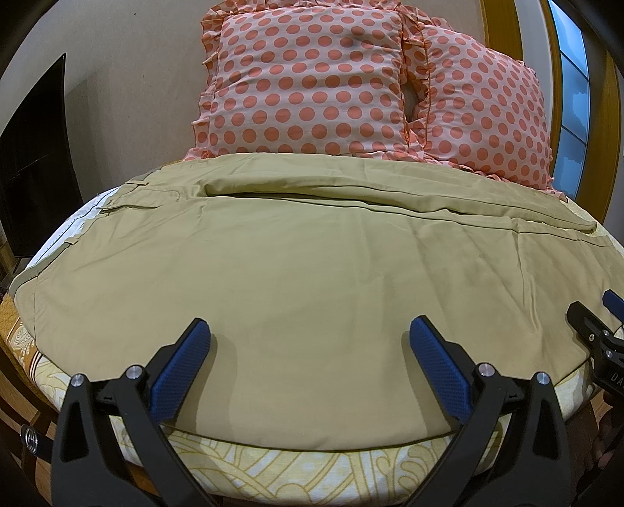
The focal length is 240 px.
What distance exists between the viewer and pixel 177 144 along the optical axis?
1.817 feet

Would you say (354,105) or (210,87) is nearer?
(354,105)

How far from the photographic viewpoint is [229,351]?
108 mm

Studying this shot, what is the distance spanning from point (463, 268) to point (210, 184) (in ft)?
0.88

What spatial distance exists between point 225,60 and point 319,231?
47.8 centimetres

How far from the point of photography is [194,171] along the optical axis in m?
0.36

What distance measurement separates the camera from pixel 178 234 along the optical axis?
0.652ft

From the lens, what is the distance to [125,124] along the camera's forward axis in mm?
502

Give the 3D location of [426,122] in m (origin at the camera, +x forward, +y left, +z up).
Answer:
(0.432, -0.262, 0.301)

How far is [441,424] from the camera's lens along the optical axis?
72 millimetres

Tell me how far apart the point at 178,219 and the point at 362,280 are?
0.19 meters

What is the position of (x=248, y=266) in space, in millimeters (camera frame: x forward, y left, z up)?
(166, 43, -7)

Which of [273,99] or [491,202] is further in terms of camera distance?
[273,99]

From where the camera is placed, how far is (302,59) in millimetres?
359

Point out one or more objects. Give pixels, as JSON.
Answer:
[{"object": "dark screen", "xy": [35, 167]}]

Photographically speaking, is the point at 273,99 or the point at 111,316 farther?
the point at 273,99

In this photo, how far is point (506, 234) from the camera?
187 millimetres

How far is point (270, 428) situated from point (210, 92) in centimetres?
62.5
